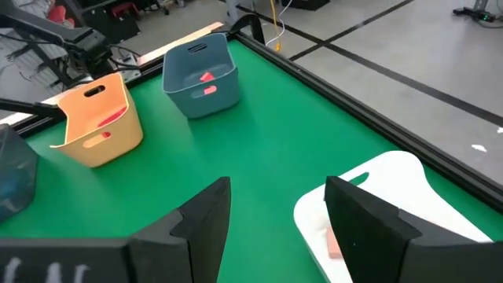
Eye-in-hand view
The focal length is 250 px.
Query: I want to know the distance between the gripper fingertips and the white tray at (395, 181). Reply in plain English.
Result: The Euclidean distance from the gripper fingertips to the white tray at (395, 181) is 22.5 centimeters.
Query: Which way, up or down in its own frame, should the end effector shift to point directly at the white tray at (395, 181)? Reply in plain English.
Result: To aim directly at the white tray at (395, 181), the end effector must shift, in its own frame, down.
